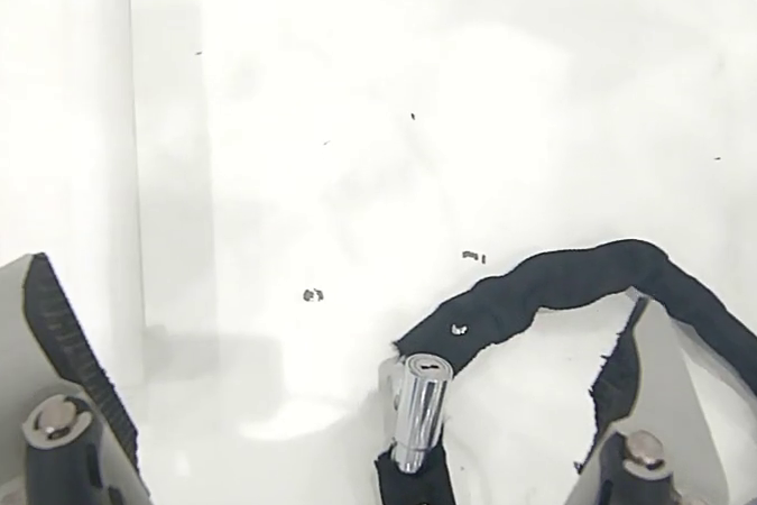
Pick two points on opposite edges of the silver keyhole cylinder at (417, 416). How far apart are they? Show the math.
Physical size ≈ 5.0 cm
Endpoints: (406, 473), (430, 354)
Apparent size = √((430 − 406)² + (473 − 354)²) = 121 px
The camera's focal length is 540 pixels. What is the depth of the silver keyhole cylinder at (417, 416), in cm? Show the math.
Distance from the camera = focal length × physical size / apparent size = 540 × 5.0 / 121 = 22.3 cm
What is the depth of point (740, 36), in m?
0.310
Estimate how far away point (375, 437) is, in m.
0.241
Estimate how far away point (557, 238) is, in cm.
27.0
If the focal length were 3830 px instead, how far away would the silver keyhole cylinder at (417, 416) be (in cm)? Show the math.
Distance from the camera = focal length × physical size / apparent size = 3830 × 5.0 / 121 = 158.3 cm
